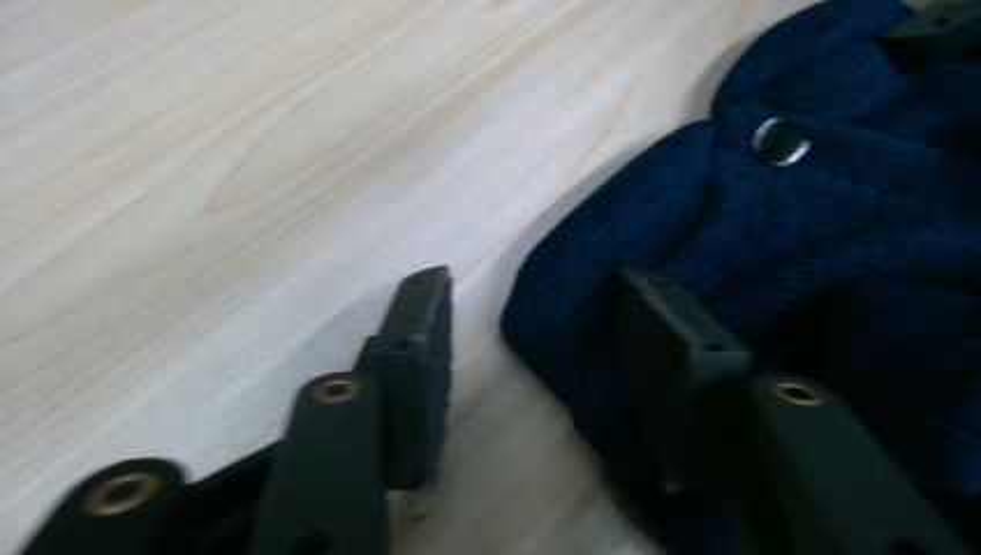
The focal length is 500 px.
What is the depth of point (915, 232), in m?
0.093
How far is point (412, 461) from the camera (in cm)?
7.2
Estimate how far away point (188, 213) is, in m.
0.119
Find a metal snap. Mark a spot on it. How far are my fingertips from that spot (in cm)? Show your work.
Where the fingertips would meet: pixel (533, 311), depth: about 11.4 cm
Metal snap: pixel (780, 142), depth: about 11.0 cm
Forward = object depth - fingertip depth = 11.0 - 11.4 = -0.4 cm
Right of the fingertips: about 5.4 cm
Down from the fingertips: about -3.7 cm
Straight-line distance = sqrt(forward^2 + right^2 + down^2) = sqrt((-0.4)^2 + 5.4^2 + (-3.7)^2) = 6.6 cm
